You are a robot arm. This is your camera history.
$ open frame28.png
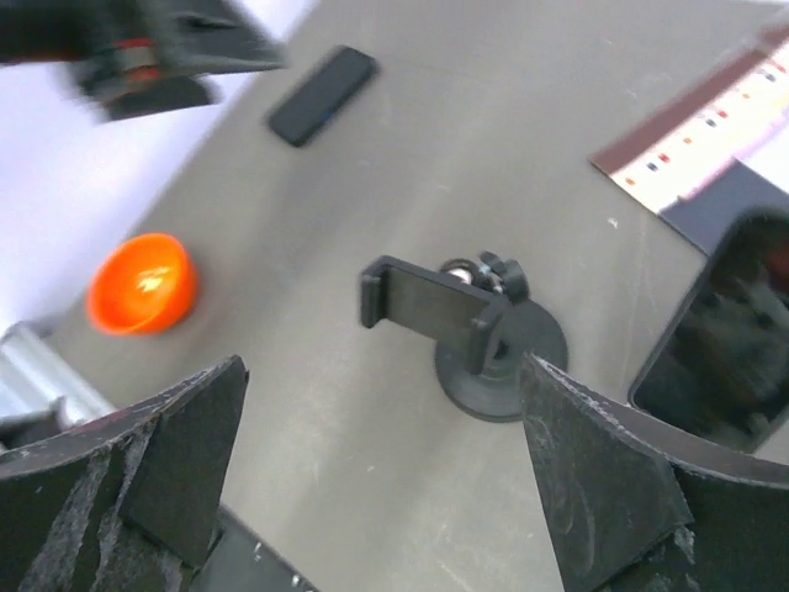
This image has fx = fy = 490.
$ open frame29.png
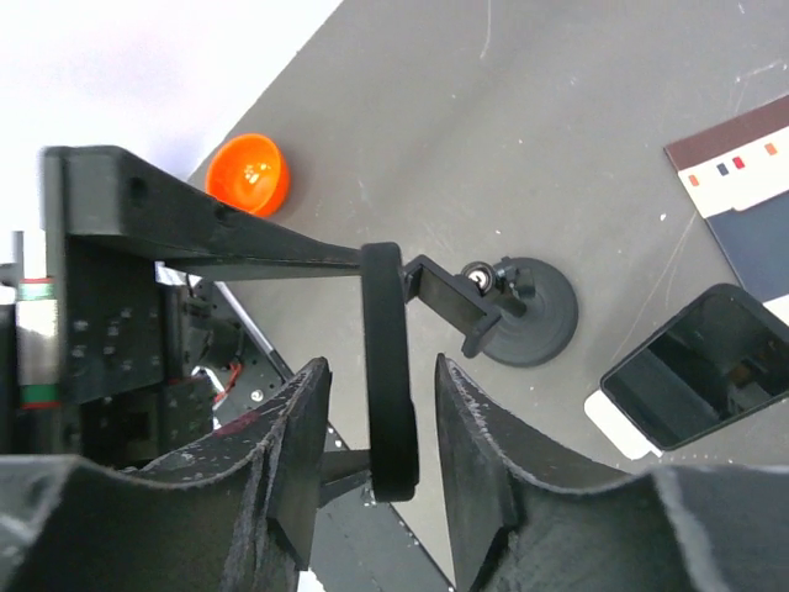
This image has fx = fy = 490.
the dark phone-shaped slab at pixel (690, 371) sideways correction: 8.2in to the right
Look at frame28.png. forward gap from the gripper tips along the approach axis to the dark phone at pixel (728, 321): 3.1in
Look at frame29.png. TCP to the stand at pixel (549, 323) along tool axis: 8.2in
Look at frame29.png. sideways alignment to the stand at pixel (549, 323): 6.2in to the right
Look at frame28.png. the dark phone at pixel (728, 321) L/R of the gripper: Right
